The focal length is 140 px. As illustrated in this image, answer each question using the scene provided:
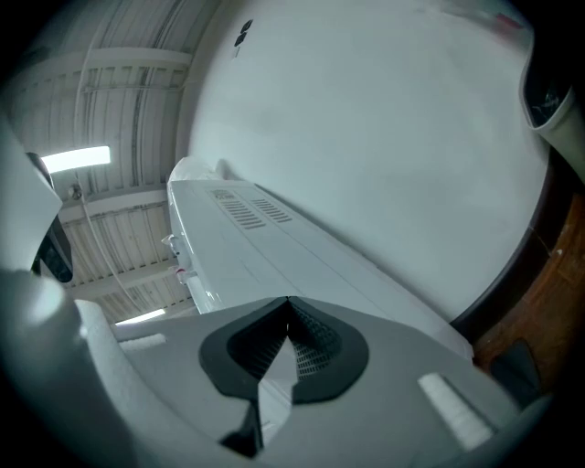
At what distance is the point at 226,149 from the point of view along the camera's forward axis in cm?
63.5

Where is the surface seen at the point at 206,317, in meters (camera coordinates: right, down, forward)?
(-0.047, 0.050, 0.064)

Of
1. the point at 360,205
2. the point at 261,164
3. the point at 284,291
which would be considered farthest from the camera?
the point at 261,164

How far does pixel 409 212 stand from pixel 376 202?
0.07 metres

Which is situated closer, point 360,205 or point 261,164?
point 360,205

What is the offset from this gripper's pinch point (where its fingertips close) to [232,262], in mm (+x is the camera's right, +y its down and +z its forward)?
(-64, -11, 56)

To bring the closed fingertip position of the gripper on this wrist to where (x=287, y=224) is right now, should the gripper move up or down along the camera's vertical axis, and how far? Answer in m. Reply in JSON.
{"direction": "up", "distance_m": 0.063}

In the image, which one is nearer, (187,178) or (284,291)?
(284,291)

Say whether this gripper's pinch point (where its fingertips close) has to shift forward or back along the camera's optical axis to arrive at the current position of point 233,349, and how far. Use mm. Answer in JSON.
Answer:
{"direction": "back", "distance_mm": 57}

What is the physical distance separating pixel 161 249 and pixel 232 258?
3192 mm

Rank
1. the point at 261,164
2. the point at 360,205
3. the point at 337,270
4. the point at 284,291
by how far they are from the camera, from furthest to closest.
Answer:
the point at 261,164
the point at 360,205
the point at 337,270
the point at 284,291

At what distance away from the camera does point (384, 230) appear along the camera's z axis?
0.863 ft

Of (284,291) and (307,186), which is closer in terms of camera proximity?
(284,291)

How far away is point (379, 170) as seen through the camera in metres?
0.25

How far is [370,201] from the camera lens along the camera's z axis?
27.3 cm

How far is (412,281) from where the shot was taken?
0.23 metres

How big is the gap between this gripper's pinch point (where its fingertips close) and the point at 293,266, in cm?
8.5

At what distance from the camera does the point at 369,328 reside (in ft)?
0.19

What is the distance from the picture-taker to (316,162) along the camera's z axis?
33.9 cm

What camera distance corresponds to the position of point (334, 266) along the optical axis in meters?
0.22

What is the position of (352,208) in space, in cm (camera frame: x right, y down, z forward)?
(14.5, -4.6, 30.3)

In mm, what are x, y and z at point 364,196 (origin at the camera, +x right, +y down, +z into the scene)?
(164, -70, 280)

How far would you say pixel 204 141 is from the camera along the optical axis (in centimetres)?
84.7

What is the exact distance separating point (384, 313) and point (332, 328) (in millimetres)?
158

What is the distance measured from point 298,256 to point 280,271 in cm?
5.6

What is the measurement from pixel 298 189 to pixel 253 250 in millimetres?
255

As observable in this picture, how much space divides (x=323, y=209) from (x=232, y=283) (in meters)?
0.28
